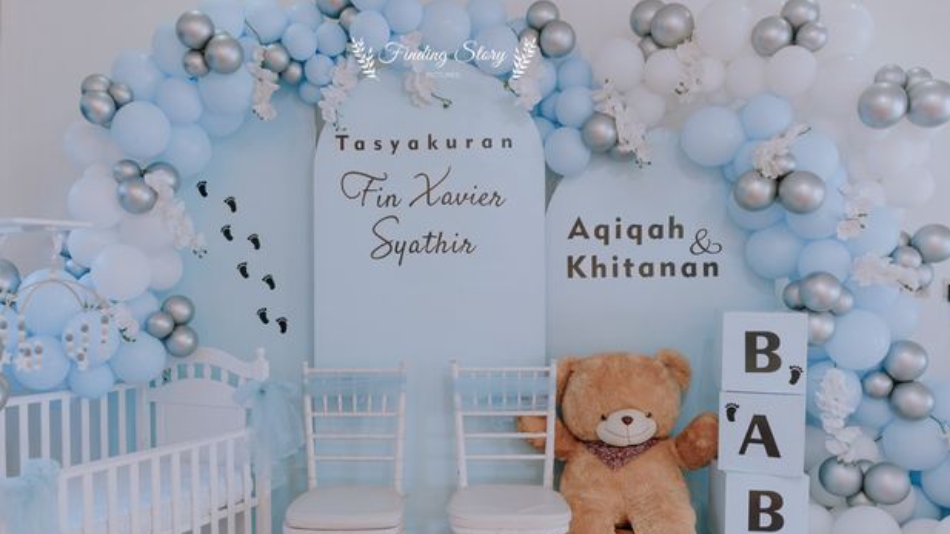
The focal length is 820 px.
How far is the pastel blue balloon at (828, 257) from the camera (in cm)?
270.5
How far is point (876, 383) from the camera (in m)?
2.748
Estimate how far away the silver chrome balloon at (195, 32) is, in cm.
267.4
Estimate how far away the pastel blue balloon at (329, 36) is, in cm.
290.4
